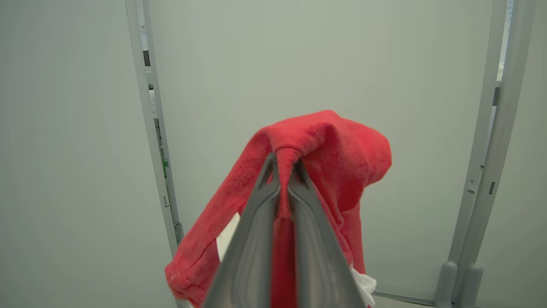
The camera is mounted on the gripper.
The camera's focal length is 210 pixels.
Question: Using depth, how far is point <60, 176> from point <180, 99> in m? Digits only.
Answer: 0.398

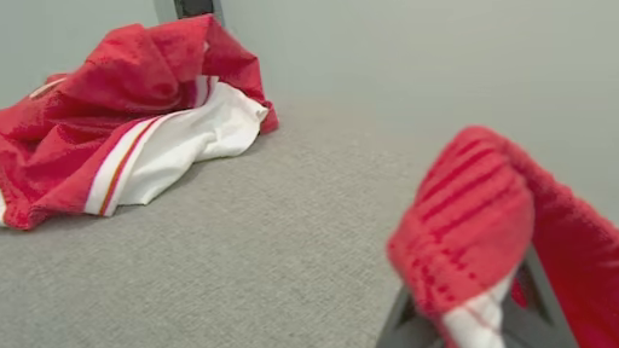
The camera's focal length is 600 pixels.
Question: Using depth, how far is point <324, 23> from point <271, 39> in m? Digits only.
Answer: 0.154

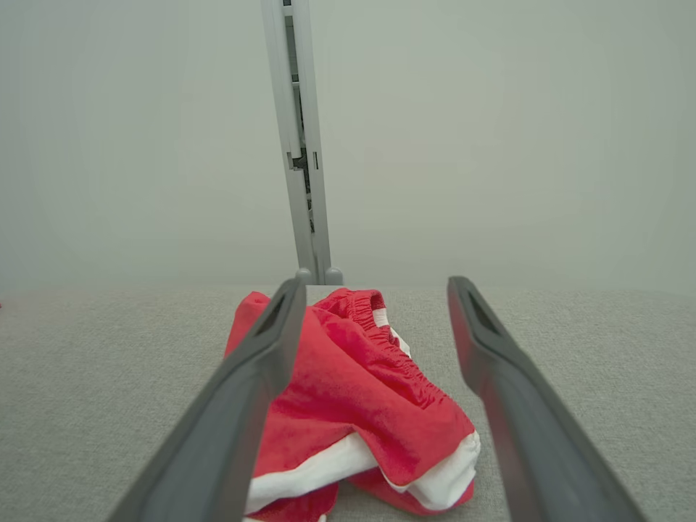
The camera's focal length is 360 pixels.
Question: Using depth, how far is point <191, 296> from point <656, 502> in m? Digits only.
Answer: 0.483

